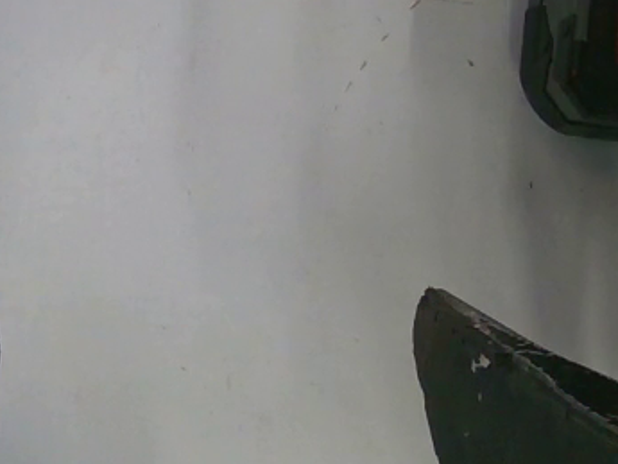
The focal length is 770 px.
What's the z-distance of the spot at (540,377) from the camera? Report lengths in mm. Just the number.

101

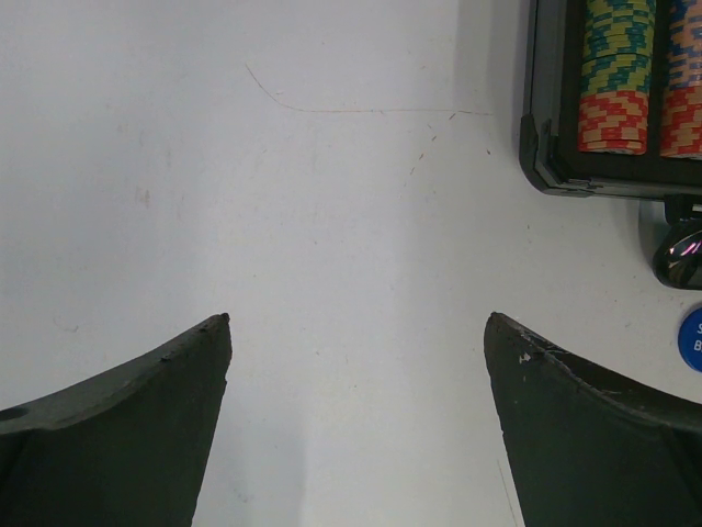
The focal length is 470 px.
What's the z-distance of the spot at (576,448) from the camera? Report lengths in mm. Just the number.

84

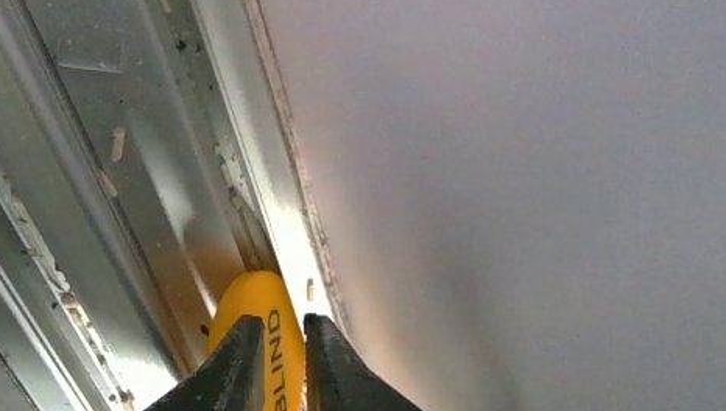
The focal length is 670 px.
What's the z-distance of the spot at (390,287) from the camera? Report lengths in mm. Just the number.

177

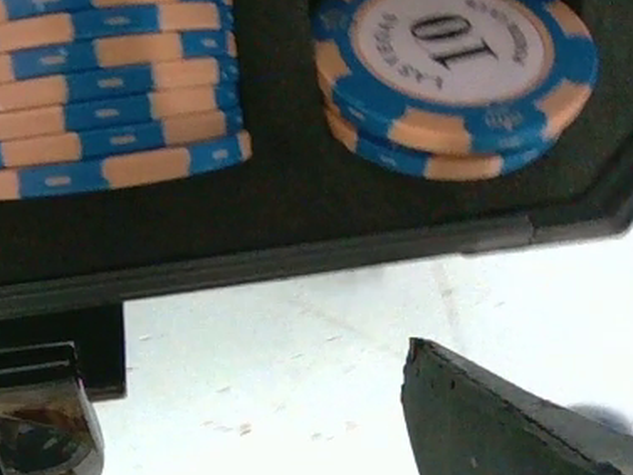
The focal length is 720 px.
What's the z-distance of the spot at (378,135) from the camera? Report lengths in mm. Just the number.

96

